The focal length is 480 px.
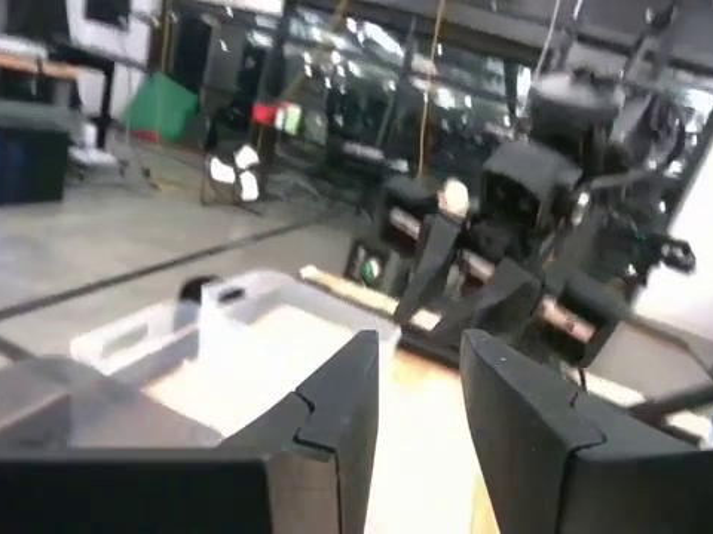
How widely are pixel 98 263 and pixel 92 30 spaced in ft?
7.444

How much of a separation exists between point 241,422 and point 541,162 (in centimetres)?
34.9

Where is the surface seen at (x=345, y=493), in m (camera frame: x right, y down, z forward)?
(-0.001, 0.031, 0.064)

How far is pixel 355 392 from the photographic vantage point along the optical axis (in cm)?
7.4

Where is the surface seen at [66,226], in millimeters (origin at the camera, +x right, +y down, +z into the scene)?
(-1752, -247, 2971)

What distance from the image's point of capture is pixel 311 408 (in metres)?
0.069

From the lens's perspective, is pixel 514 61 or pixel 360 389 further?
pixel 514 61

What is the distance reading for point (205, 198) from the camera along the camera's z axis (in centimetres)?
445.3

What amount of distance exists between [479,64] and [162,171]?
124.51 inches

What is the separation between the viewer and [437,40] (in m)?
4.343

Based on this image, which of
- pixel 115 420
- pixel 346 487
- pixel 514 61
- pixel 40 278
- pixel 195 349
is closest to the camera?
pixel 346 487

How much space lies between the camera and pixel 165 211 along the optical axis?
380.1cm

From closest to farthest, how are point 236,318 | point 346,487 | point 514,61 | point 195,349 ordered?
1. point 346,487
2. point 195,349
3. point 236,318
4. point 514,61

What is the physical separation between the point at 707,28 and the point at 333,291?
444.9 cm

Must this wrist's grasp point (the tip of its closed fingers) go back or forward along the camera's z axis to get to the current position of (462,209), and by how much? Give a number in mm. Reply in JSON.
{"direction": "forward", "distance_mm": 231}

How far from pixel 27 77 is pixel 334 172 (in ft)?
8.379

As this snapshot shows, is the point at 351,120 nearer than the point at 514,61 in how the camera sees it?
No

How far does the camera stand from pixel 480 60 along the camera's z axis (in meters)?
4.276

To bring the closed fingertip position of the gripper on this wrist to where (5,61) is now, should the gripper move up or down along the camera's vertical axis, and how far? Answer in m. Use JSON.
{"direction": "up", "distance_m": 1.187}

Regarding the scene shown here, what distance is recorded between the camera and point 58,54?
135.87 inches

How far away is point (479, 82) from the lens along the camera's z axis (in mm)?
4319

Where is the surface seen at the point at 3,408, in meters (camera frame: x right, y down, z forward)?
(-0.232, 0.093, 0.323)

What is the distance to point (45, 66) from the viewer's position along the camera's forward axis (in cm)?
319.7

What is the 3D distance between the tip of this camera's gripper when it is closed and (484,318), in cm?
20.3

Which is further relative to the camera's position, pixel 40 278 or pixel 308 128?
pixel 308 128

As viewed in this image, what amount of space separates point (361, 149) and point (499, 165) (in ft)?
15.083

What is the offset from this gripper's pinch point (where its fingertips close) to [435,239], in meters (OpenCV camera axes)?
(0.039, -0.039, 0.217)
